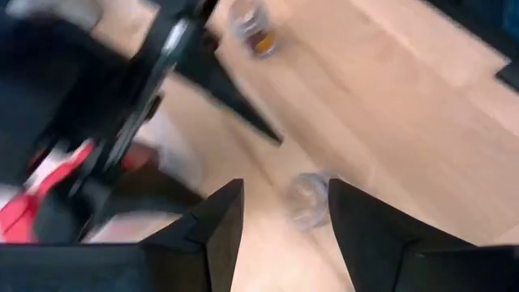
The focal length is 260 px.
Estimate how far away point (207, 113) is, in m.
0.302
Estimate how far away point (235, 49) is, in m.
0.310
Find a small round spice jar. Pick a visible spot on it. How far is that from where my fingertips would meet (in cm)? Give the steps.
Where the fingertips would meet: at (286, 194), depth ≈ 11.0 cm
Small round spice jar: at (247, 12), depth ≈ 24.6 cm
Forward = object depth - fingertip depth = 24.6 - 11.0 = 13.6 cm
Right of the fingertips ≈ -2.3 cm
Down from the fingertips ≈ -14.7 cm
Distance = √(forward² + right² + down²) = √(13.6² + (-2.3)² + (-14.7)²) = 20.2 cm
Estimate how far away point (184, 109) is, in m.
0.313
